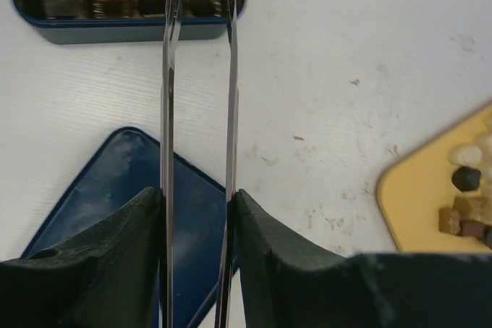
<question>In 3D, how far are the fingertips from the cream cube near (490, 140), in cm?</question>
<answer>41.4 centimeters</answer>
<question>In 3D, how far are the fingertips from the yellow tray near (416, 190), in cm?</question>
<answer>34.5 centimeters</answer>
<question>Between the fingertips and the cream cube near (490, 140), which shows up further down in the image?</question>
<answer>the fingertips</answer>
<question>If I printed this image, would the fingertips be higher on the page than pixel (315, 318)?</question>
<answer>yes</answer>
